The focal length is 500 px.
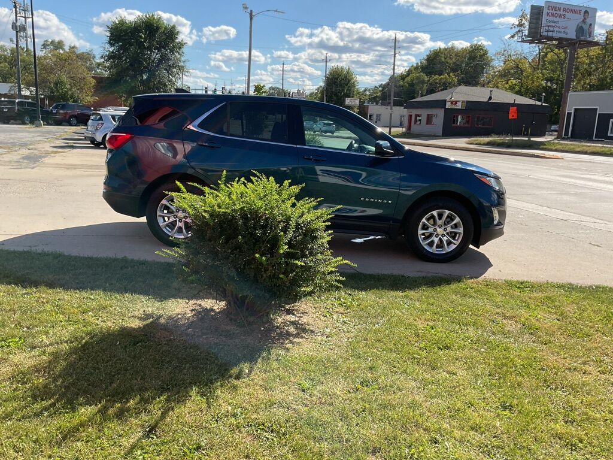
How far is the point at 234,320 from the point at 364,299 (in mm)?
1316

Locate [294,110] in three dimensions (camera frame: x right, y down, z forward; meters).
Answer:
(-0.14, -1.46, 6.09)

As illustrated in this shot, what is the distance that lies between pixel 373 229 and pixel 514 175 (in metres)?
13.3

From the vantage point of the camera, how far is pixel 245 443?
8.43ft

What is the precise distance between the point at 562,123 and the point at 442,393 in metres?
52.4

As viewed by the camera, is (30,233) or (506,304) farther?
(30,233)

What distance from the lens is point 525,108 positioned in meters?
54.1

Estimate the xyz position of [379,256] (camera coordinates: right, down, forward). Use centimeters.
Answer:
(94, 34, 643)

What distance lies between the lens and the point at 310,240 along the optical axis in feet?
12.1

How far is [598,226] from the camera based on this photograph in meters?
8.84

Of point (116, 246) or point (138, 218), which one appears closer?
point (116, 246)

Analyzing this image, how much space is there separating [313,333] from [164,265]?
2.16 metres

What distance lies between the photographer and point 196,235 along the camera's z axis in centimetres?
364

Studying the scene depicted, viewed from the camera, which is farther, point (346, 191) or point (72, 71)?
point (72, 71)

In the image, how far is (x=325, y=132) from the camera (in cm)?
604

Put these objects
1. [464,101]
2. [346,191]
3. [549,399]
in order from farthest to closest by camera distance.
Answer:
[464,101], [346,191], [549,399]

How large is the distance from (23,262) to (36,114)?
131 ft

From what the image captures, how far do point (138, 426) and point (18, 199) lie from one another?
24.9 ft

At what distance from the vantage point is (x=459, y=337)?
12.7 feet

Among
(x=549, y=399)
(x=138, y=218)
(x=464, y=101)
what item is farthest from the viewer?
(x=464, y=101)

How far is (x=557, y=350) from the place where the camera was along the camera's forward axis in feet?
12.3

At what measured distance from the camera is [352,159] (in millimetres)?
5918

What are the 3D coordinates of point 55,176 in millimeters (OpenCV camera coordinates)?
(-6083, -1283, 12062)
